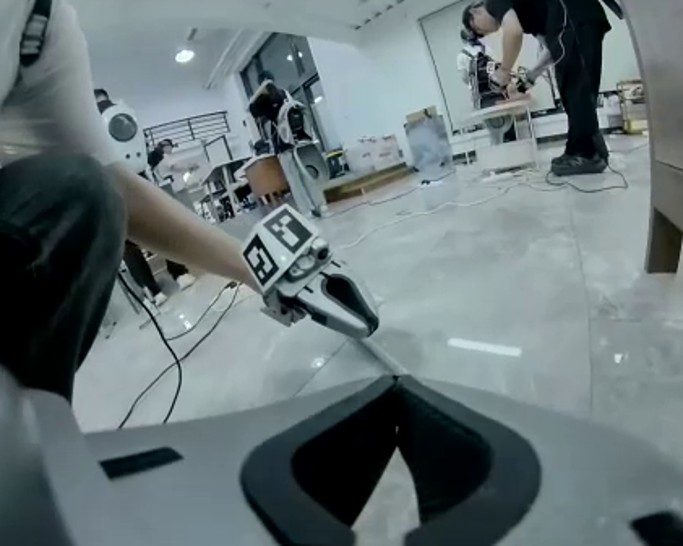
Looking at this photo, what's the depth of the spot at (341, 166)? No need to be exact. Somewhere near 519 cm.
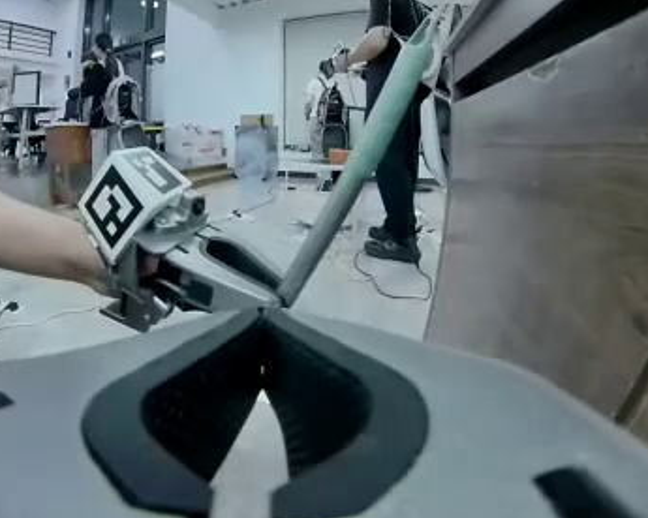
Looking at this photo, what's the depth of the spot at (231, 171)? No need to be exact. Somewhere near 404 cm.
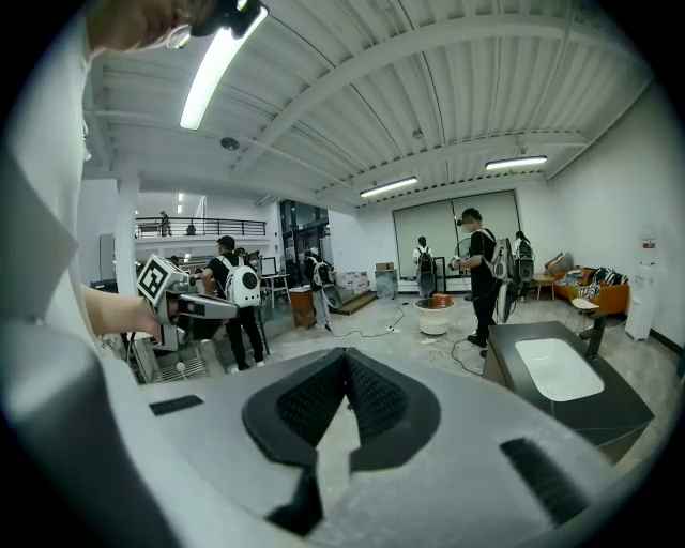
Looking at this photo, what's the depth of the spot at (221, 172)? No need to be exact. Somewhere near 198 cm.
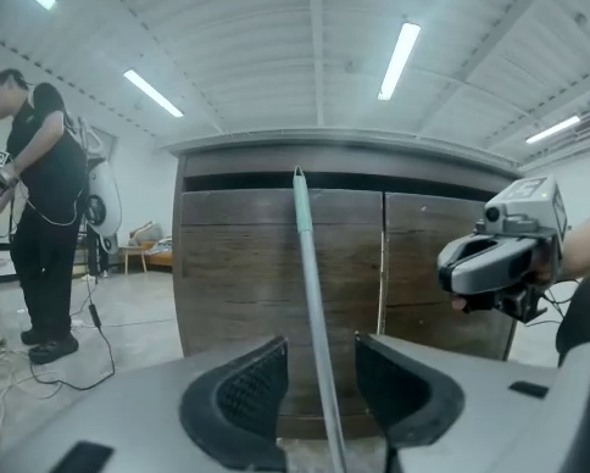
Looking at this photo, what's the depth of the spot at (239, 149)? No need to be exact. Somewhere near 32 cm.
